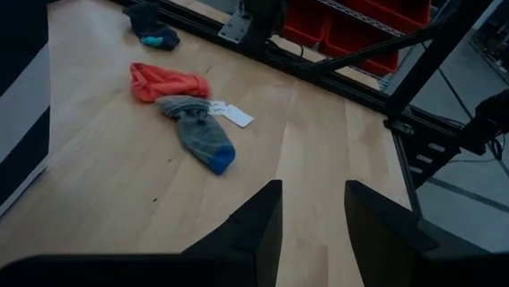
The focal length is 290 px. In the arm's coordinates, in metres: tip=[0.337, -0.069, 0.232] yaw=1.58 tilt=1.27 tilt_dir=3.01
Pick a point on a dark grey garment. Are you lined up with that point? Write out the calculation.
Dark grey garment: at (206, 141)
Going straight down, the gripper lands: below the picture
Offset right in the picture ~ -0.048 m
Offset up in the picture ~ 0.246 m
Picture right, in the arm's axes = (cos(yaw), sin(yaw)) = (cos(1.58), sin(1.58)) = (-0.009, 1.000)
Picture up, in the arm's axes = (-sin(yaw), cos(yaw)) = (-1.000, -0.009)
Move = offset right * picture right + offset up * picture up = -0.048 * (-0.009, 1.000) + 0.246 * (-1.000, -0.009) = (-0.246, -0.050) m
New position = tip + move = (0.337, -0.069) + (-0.246, -0.050) = (0.091, -0.119) m
Distance to move = sqrt((-0.246)**2 + (-0.050)**2) = 0.251 m
Lined up (within 0.02 m)? 0.251 >= 0.02, so no
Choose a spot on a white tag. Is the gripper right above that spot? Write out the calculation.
White tag: at (233, 113)
Going straight down, the gripper lands: below the picture
Offset right in the picture ~ -0.020 m
Offset up in the picture ~ 0.342 m
Picture right, in the arm's axes = (cos(yaw), sin(yaw)) = (cos(1.58), sin(1.58)) = (-0.009, 1.000)
Picture up, in the arm's axes = (-sin(yaw), cos(yaw)) = (-1.000, -0.009)
Move = offset right * picture right + offset up * picture up = -0.020 * (-0.009, 1.000) + 0.342 * (-1.000, -0.009) = (-0.342, -0.023) m
New position = tip + move = (0.337, -0.069) + (-0.342, -0.023) = (-0.005, -0.092) m
Distance to move = sqrt((-0.342)**2 + (-0.023)**2) = 0.343 m
Lined up (within 0.02 m)? 0.343 >= 0.02, so no
